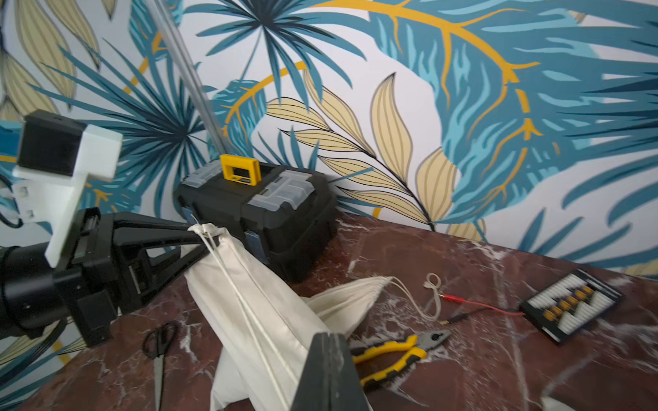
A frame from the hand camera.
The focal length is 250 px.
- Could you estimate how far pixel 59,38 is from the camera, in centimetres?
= 48.6
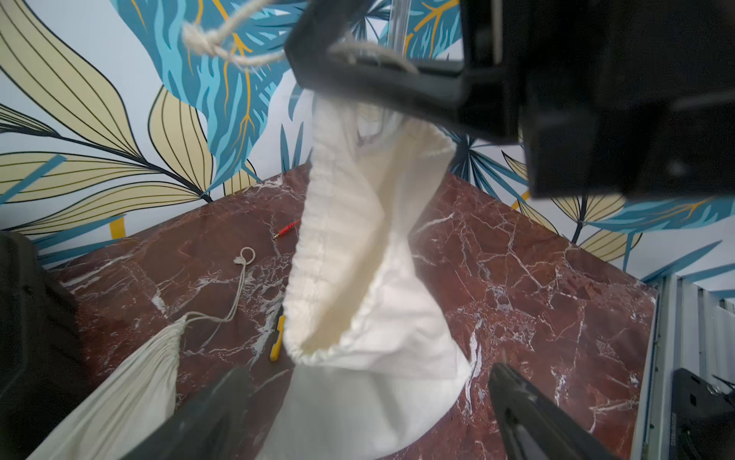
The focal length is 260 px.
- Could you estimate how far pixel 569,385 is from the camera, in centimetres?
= 35.3
